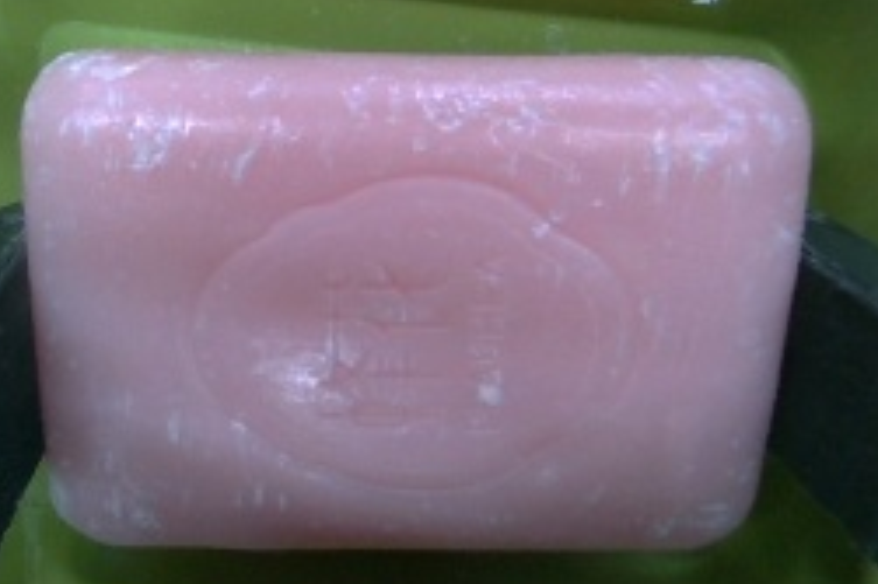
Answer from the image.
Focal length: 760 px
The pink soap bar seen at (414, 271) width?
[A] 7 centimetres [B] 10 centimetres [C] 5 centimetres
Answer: [C]
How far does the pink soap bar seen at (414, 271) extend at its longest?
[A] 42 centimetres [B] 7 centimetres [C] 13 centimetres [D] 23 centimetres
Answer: [B]
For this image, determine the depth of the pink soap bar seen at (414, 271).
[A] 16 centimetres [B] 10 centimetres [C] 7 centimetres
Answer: [C]
